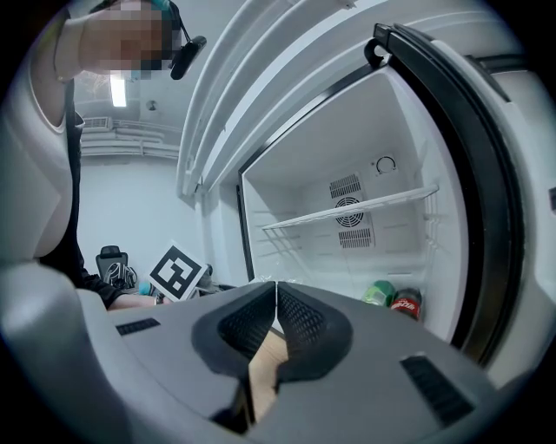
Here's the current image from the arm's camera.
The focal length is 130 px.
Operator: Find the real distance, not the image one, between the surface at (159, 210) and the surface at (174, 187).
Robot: 50 cm
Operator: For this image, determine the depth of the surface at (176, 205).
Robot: 200 cm
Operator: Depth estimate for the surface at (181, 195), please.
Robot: 208 cm
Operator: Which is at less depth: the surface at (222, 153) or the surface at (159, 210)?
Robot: the surface at (222, 153)
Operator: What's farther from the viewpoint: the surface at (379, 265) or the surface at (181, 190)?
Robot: the surface at (181, 190)
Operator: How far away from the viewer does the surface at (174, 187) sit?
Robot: 201 cm
